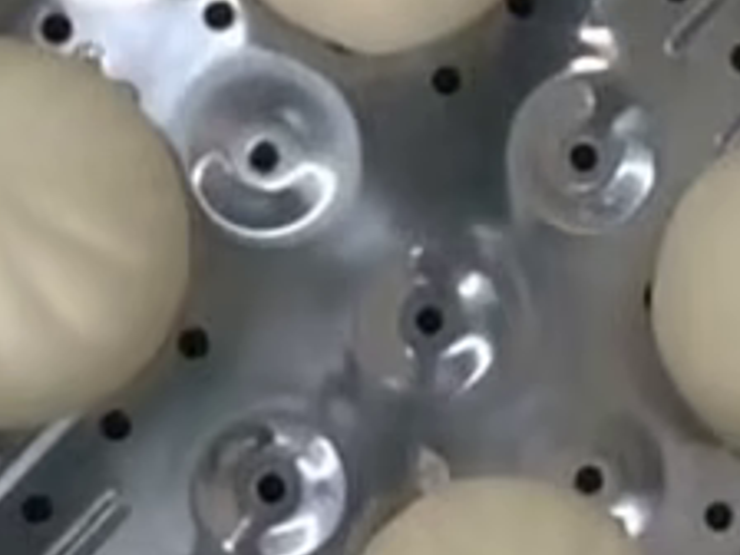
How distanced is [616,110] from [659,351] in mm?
59

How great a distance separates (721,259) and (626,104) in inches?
2.10

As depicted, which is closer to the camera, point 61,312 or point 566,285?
point 61,312

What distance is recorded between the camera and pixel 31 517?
0.24 meters

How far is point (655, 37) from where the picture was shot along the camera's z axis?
0.26 metres

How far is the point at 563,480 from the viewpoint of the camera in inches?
9.70

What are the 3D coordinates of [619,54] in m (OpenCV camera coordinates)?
(0.058, -0.051, 0.259)

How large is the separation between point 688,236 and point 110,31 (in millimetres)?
135

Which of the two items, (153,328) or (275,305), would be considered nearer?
(153,328)

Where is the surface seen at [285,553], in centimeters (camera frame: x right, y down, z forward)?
(-1.9, 6.3, 24.4)

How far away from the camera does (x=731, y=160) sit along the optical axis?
23.0 cm

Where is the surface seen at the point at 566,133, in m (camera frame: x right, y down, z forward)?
(0.046, -0.033, 0.257)

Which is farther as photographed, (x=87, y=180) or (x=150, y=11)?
(x=150, y=11)

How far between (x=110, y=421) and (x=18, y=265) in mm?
53

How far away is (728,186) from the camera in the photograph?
224 mm

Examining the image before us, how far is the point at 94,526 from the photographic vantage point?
0.24m

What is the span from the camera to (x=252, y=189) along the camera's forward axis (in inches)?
10.01

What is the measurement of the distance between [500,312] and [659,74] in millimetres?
67

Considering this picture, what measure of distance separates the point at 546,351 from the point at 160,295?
0.09 m

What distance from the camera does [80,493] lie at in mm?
244

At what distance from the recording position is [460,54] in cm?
25.9
